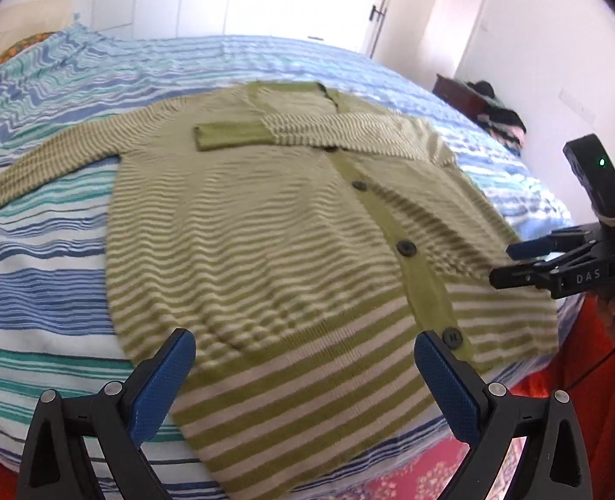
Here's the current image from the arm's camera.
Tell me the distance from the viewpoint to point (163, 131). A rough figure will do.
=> 28 cm
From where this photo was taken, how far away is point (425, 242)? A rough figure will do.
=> 21 cm
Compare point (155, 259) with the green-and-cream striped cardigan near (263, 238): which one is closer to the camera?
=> Point (155, 259)
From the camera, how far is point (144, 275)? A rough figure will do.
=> 14 cm
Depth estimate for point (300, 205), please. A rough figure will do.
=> 21 cm
